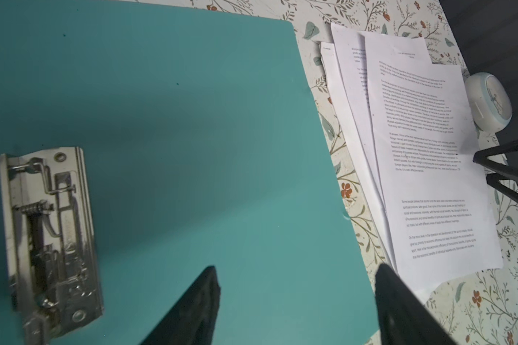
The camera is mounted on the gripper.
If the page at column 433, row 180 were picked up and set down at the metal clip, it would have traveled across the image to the left.
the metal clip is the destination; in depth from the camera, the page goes closer
